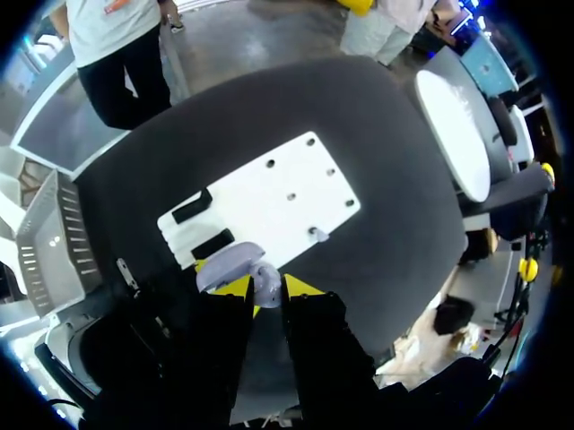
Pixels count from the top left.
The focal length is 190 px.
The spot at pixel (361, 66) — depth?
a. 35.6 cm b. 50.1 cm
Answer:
a.
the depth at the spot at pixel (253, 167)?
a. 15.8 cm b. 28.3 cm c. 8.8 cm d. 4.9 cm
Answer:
b.
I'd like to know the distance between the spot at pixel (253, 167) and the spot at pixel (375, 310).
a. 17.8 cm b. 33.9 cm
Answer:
b.
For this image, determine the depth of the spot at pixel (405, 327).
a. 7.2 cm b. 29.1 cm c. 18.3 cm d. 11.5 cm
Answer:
b.
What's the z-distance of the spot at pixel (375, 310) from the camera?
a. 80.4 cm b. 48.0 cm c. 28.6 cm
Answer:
c.
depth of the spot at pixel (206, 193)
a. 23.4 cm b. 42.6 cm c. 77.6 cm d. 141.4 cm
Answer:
a.
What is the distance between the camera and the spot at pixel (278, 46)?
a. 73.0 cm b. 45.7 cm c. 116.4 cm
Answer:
c.
